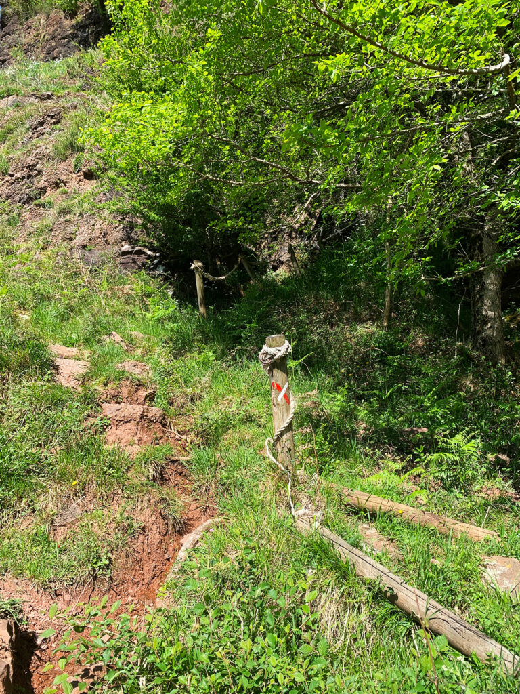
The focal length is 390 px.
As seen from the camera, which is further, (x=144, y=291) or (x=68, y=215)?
(x=68, y=215)

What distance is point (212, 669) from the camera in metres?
1.97

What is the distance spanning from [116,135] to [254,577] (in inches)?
212

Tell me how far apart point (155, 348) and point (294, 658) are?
434 cm

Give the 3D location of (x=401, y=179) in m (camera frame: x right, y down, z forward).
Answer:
(1.14, -1.35, 3.12)

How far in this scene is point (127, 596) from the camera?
9.35ft

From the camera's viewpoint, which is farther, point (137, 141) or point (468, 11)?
point (137, 141)

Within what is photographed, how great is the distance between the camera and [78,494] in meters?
3.29

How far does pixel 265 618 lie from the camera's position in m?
2.12

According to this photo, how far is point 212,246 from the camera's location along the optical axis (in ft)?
24.3

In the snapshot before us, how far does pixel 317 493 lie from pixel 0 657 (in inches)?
84.3

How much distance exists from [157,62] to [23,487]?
21.1 ft

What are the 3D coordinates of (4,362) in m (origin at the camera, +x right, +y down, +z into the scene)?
(-2.72, 0.17, 4.13)

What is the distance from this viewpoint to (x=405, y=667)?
6.49 ft

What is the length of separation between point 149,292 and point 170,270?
2.84 ft

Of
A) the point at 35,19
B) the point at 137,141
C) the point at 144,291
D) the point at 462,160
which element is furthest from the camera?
the point at 35,19

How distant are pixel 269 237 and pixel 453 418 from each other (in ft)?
19.4

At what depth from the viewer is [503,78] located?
300 centimetres

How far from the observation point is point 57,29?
1579 centimetres

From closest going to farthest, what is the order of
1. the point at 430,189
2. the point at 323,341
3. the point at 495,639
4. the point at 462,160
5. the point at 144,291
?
the point at 495,639 → the point at 430,189 → the point at 462,160 → the point at 323,341 → the point at 144,291

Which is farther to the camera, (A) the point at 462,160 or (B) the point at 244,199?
(B) the point at 244,199

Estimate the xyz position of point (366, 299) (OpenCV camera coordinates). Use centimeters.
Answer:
(181, -81, 658)

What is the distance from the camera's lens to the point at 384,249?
588cm
